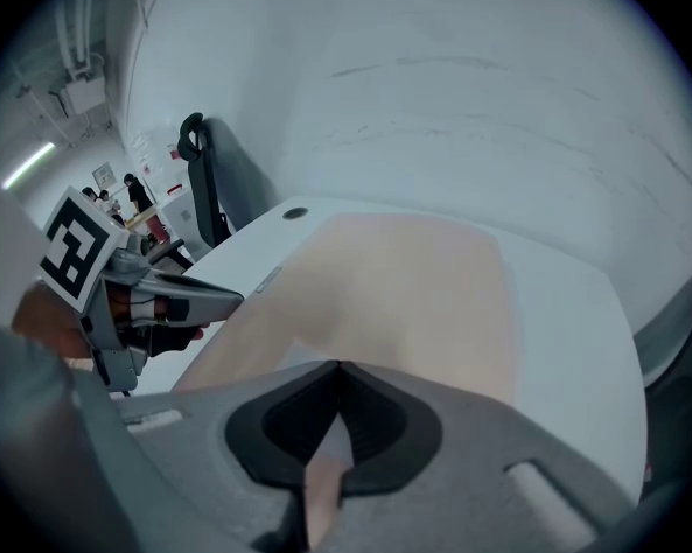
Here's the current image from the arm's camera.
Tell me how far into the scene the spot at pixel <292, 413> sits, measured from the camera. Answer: 6.2 cm.
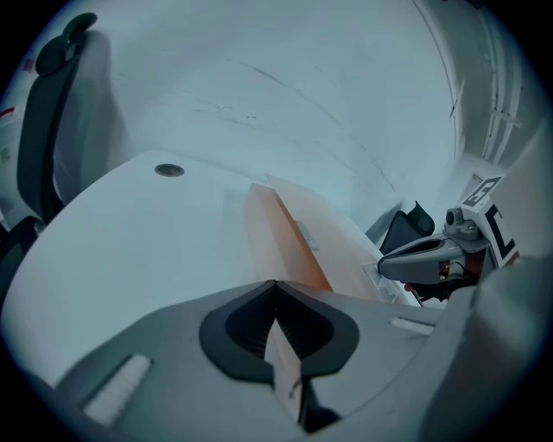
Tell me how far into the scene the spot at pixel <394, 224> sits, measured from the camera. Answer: 76.2 cm.
